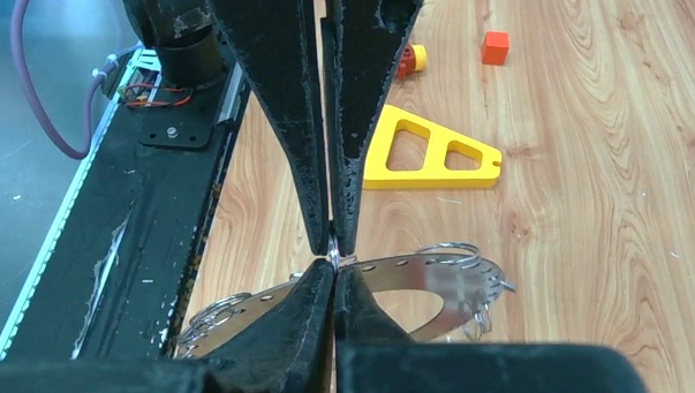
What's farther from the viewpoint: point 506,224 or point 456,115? point 456,115
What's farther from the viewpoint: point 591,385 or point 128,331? point 128,331
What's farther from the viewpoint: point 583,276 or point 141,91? point 141,91
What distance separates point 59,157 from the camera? 48.5 centimeters
